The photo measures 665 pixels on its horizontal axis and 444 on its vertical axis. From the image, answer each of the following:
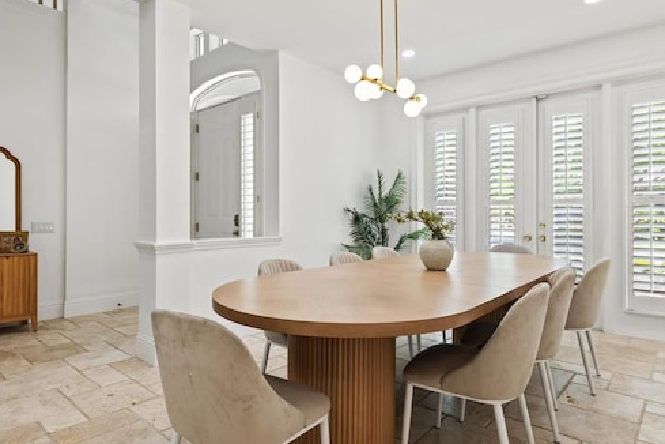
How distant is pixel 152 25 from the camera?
3.16m

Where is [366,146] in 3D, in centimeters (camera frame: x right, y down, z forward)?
(43, -97, 545)

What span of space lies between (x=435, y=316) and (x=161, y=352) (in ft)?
3.00

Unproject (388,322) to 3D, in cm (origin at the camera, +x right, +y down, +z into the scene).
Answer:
(18, 32, 139)

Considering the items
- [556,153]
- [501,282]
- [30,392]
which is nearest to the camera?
[501,282]

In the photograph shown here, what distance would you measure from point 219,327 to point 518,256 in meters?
2.88

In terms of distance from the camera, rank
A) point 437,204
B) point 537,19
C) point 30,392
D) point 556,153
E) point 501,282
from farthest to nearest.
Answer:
point 437,204, point 556,153, point 537,19, point 30,392, point 501,282

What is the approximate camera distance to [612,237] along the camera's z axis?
4.18m

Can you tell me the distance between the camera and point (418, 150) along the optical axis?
5.31 meters

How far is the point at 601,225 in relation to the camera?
167 inches

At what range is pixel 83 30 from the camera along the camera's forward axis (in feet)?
14.9

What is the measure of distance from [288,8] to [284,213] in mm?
1943

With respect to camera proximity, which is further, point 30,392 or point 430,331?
point 30,392

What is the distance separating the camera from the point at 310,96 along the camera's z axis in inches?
186

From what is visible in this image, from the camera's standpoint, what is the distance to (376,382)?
5.88 feet

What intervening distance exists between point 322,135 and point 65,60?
2936mm

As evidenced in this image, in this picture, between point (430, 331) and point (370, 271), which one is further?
point (370, 271)

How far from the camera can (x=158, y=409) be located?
246 centimetres

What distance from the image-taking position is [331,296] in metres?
1.79

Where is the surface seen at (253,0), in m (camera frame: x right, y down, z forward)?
(-0.62, -1.74, 3.27)

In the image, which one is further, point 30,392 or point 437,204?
point 437,204

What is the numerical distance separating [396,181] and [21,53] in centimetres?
432

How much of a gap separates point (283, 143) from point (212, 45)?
2010 millimetres
